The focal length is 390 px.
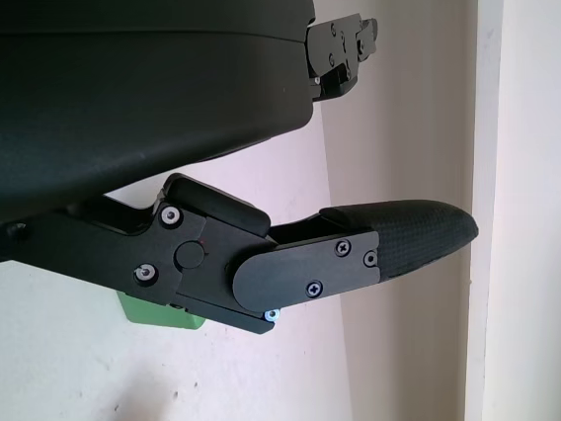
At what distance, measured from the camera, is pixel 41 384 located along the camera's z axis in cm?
16.7

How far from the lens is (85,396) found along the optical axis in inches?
7.39

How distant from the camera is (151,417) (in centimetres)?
23.0

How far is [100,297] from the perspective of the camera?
197 millimetres

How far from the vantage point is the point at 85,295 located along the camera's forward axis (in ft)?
0.619

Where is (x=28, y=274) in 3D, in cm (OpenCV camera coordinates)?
(-10.7, 2.7, 16.3)

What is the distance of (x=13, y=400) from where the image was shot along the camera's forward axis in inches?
6.16

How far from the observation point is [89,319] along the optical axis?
7.52 inches

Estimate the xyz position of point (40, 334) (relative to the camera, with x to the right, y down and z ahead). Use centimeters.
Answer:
(-10.4, 5.4, 16.7)

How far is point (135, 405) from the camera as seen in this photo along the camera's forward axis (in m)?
0.218

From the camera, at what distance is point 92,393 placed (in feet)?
0.627
